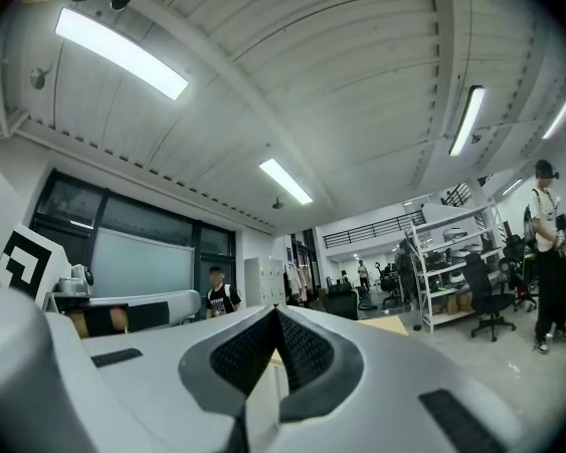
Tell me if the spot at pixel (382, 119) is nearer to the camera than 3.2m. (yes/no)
Yes.

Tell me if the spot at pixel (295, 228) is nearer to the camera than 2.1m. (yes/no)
No.

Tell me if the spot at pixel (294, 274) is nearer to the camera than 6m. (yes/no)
Yes.

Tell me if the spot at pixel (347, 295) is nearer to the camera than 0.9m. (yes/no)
No.

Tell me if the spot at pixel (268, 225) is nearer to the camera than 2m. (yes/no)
No.

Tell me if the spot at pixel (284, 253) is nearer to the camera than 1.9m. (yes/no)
No.

